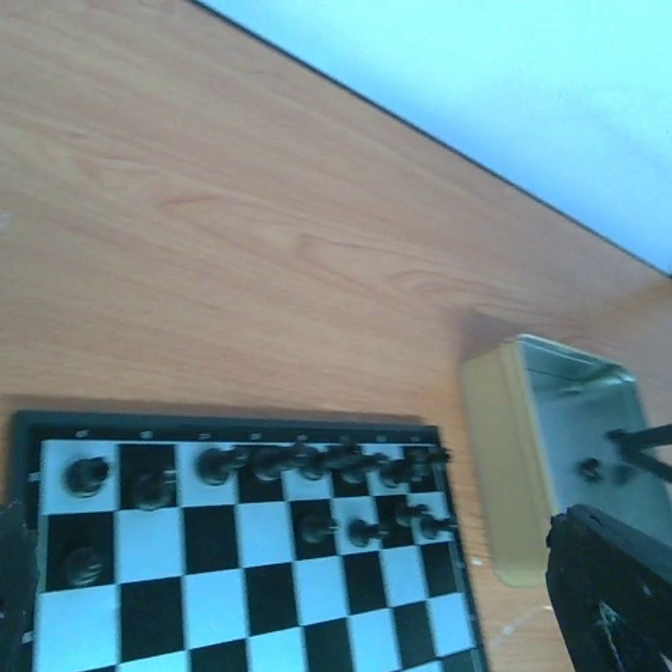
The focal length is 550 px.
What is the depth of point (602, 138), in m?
0.616
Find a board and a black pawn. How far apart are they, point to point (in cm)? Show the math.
Board: pixel (212, 585), depth ≈ 26.6 cm
Black pawn: pixel (86, 475), depth ≈ 24.3 cm
Gap in the image plane ≈ 7.9 cm
Depth gap = 26.6 − 24.3 = 2.3 cm
Distance = √(gap in the image plane² + depth gap²) = √(7.9² + 2.3²) = 8.2 cm
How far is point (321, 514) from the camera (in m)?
0.315
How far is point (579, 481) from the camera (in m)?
0.495
